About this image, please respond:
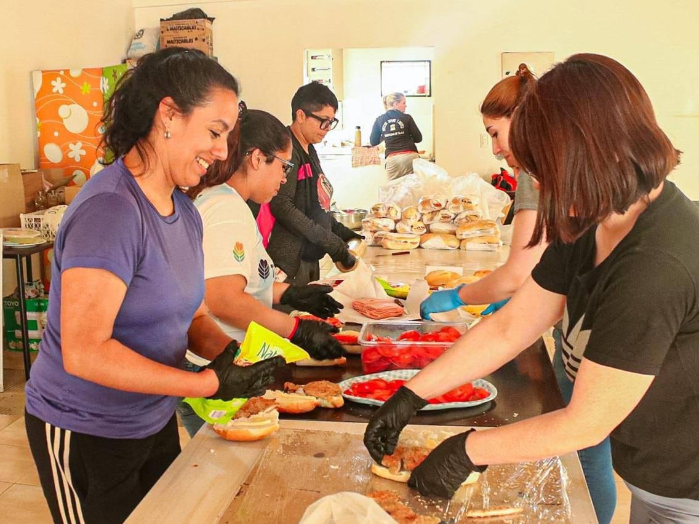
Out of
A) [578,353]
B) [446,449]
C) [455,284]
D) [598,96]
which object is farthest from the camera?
[455,284]

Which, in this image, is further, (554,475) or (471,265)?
(471,265)

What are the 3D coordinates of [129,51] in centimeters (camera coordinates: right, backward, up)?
(-206, -682, 198)

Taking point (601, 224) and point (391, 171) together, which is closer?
point (601, 224)

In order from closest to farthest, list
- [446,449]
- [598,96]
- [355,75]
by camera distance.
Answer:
[598,96], [446,449], [355,75]

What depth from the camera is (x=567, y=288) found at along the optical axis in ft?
5.06

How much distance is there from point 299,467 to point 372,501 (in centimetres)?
25

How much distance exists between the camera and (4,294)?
504 cm

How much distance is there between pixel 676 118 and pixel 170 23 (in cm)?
457

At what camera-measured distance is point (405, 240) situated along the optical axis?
437cm

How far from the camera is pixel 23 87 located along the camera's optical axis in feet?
17.5

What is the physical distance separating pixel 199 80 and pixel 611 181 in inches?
33.3

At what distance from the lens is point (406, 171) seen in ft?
22.0

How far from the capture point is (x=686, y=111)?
6.37 metres

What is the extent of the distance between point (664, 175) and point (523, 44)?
5.73 m

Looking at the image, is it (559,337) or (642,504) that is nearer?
(642,504)

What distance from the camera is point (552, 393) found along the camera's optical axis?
73.3 inches

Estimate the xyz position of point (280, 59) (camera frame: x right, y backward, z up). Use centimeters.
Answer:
(-65, -677, 189)

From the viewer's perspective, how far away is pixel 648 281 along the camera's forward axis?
115 cm

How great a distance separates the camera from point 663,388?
1255 mm

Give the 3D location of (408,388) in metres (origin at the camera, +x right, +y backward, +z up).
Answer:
(0.13, -1.60, -0.28)

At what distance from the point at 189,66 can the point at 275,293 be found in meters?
1.21

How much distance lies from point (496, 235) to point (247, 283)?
8.36ft
